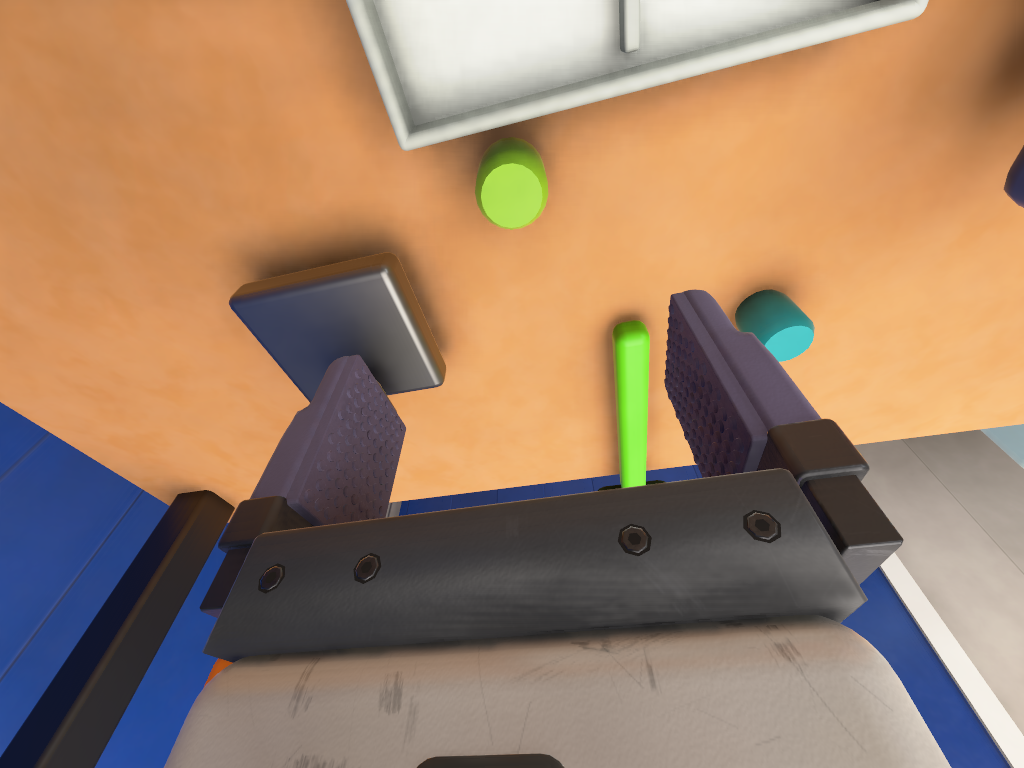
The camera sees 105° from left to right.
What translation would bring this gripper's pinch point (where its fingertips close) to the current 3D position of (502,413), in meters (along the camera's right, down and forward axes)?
(-0.013, 0.037, 0.304)

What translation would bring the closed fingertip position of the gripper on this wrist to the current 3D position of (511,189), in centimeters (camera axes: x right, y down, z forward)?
(-0.3, -10.8, 9.7)

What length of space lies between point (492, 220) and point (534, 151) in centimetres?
4.9

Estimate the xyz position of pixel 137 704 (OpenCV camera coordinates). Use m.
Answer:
(-0.745, 0.637, 0.785)

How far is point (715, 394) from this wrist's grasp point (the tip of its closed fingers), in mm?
62

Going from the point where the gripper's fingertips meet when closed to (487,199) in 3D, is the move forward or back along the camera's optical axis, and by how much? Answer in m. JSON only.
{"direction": "forward", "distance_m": 0.101}

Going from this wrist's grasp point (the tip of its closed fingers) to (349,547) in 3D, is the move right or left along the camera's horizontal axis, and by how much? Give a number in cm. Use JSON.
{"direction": "left", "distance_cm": 3.0}

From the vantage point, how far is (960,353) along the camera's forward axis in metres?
0.380

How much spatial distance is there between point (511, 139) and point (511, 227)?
5.3 centimetres

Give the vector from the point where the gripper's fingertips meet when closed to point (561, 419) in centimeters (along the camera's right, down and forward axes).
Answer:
(5.3, 4.4, 31.2)

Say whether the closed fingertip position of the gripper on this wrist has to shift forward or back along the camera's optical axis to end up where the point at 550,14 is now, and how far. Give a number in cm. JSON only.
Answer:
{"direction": "forward", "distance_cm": 6.8}

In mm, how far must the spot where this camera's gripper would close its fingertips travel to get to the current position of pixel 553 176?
196

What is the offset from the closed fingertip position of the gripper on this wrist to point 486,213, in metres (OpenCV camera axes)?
(-0.018, -0.098, 0.106)

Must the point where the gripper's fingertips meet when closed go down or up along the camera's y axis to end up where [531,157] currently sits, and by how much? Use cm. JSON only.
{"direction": "up", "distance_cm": 12.4}

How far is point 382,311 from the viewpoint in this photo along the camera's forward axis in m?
0.290

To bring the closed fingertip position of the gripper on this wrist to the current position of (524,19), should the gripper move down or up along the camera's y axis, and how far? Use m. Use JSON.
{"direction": "up", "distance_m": 0.181}

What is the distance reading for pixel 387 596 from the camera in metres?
0.061

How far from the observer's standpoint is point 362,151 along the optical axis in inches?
10.14

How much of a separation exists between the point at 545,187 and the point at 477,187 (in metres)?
0.040

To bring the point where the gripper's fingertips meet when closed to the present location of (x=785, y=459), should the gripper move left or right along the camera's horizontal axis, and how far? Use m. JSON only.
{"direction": "right", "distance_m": 0.046}
